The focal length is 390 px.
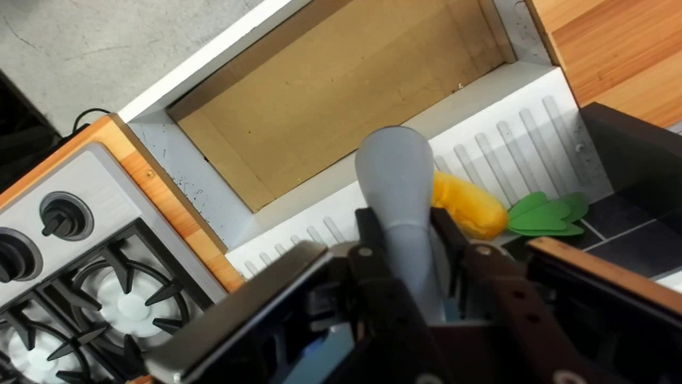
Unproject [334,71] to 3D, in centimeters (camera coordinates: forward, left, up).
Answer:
(39.5, 0.6, 12.3)

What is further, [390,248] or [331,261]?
[390,248]

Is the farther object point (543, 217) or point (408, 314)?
point (543, 217)

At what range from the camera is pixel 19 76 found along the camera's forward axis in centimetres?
91.9

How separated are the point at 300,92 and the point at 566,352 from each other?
0.36 m

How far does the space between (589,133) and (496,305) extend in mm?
265

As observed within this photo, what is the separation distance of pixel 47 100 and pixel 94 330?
2.627ft

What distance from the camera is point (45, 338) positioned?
1.329ft

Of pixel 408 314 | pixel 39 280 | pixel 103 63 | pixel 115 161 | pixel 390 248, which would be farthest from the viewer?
pixel 103 63

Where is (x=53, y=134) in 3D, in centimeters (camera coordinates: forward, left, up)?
(94.0, 69.0, 13.9)

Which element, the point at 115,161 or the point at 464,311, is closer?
the point at 464,311

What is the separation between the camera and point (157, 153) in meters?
0.37

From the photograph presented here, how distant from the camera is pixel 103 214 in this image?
1.163ft

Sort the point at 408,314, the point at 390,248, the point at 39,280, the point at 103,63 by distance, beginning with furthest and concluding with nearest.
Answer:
the point at 103,63 → the point at 39,280 → the point at 390,248 → the point at 408,314

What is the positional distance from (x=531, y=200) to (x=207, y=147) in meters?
0.33

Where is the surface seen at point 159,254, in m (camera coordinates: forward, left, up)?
(0.355, 0.164, -0.056)

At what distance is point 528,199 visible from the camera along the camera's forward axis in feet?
1.06

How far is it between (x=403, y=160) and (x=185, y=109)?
0.32m

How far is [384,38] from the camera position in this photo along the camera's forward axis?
0.38m

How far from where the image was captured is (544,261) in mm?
122

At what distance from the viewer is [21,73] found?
3.007 ft

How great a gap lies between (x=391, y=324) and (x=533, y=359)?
0.094ft

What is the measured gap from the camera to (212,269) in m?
0.38
